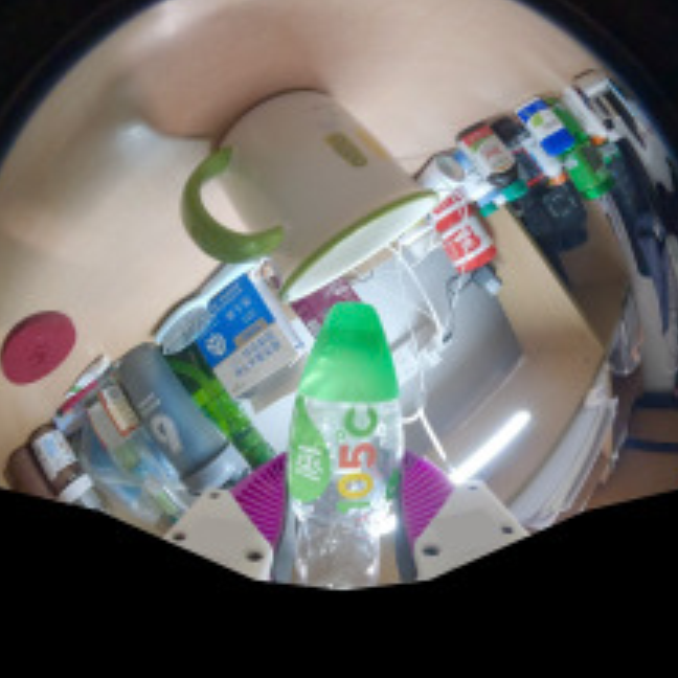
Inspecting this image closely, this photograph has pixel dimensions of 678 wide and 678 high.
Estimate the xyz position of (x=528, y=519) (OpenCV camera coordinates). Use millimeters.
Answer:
(233, 222, 214)

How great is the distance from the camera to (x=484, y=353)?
2.247 feet

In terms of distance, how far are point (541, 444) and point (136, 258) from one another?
524 mm

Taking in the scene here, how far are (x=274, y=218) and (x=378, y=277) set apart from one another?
0.560 m

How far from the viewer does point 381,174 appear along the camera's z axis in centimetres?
9.5

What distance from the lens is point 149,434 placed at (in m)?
0.275

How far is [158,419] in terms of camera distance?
0.882 feet

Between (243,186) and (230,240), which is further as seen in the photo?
(243,186)

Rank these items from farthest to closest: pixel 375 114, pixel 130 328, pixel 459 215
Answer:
1. pixel 459 215
2. pixel 130 328
3. pixel 375 114

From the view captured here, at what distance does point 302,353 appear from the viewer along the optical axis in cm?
35.4

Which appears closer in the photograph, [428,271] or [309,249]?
[309,249]

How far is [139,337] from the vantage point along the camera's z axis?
0.260 metres

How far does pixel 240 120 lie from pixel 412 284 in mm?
600

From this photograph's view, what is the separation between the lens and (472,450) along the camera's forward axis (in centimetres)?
42.9

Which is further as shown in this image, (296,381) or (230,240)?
(296,381)

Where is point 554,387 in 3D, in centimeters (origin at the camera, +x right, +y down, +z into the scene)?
(40.1, 9.0, 38.8)

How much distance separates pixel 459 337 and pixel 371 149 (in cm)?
65.4

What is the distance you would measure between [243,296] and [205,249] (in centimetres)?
24.9

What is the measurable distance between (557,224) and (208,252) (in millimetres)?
679

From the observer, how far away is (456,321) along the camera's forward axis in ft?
2.208

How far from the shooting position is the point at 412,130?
21.1 cm

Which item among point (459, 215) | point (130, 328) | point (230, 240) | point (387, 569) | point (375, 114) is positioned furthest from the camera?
point (459, 215)

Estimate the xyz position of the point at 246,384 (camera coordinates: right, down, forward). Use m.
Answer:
(-0.120, 0.059, 0.339)
